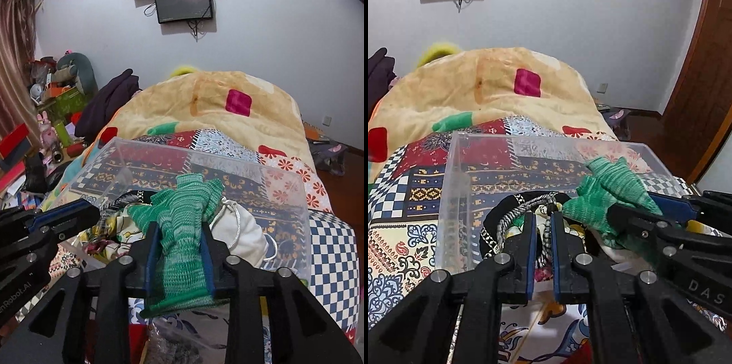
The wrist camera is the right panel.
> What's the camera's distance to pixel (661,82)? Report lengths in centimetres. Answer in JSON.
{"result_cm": 175.0}
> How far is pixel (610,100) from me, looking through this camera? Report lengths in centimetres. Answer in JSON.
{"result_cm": 175.3}
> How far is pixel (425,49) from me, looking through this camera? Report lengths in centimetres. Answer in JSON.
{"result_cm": 94.3}
